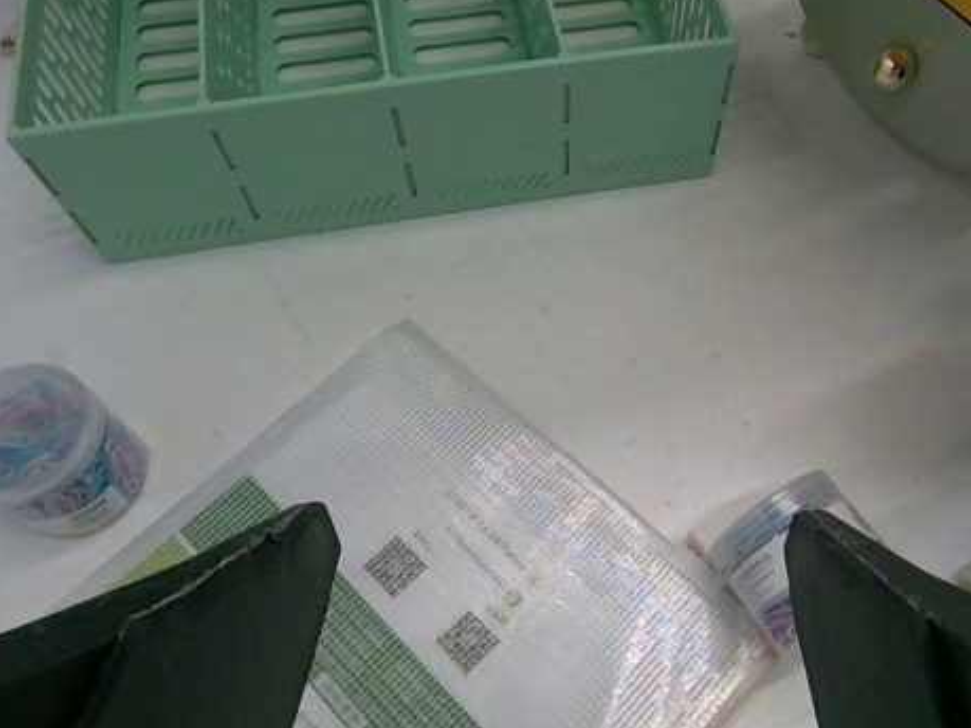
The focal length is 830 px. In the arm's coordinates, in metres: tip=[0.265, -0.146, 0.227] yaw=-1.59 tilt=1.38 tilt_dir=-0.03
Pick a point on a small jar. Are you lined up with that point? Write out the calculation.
Small jar: pixel (32, 445)
Where the gripper would land if lowered straight down: (552, 719)
Gap right in the image: about -0.212 m
Gap up in the image: about 0.094 m
Image right, in the arm's axes = (cos(yaw), sin(yaw)) = (cos(-1.59), sin(-1.59)) = (-0.019, -1.000)
Image up, in the arm's axes = (-sin(yaw), cos(yaw)) = (1.000, -0.019)
Move = gap right * image right + gap up * image up = -0.212 * (-0.019, -1.000) + 0.094 * (1.000, -0.019) = (0.098, 0.210) m
Goal = tip + move = (0.265, -0.146) + (0.098, 0.210) = (0.363, 0.064) m
Distance to move = sqrt(0.098^2 + 0.210^2) = 0.232 m
Lined up (within 0.02 m)? 0.232 >= 0.02, so no
